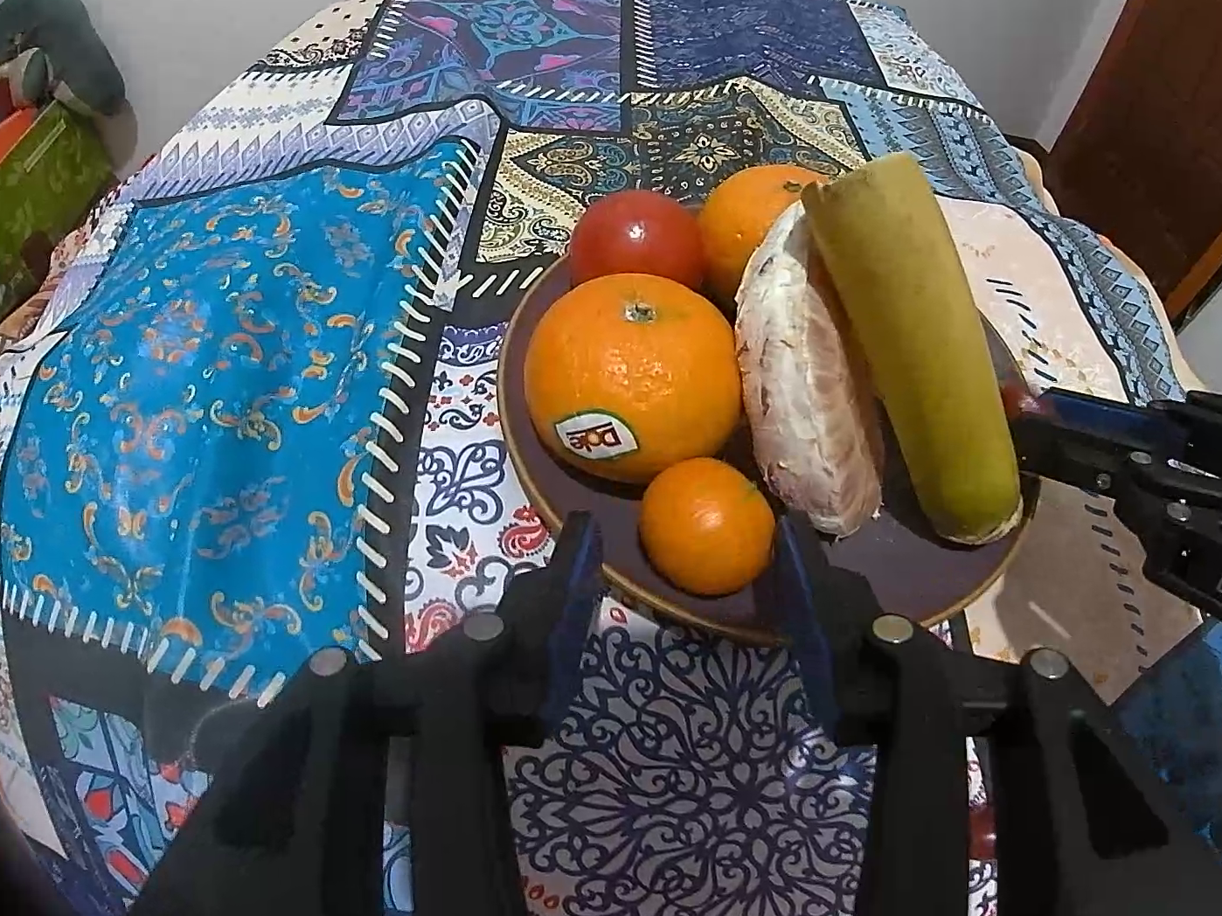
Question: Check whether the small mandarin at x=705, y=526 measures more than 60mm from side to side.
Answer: no

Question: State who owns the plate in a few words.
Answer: Can't tell from the photo

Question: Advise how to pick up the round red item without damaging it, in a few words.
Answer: Grip gently; avoid squeezing

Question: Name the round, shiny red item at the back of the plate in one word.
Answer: Tomato

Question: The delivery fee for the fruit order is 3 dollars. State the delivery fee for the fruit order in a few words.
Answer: 3 dollars

